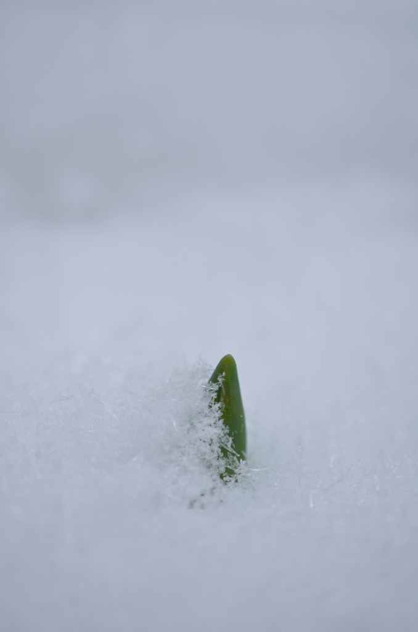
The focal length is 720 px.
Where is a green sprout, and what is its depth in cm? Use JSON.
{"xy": [230, 413], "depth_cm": 17.0}
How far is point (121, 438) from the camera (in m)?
0.168
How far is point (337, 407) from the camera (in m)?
0.227
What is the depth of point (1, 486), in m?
0.159
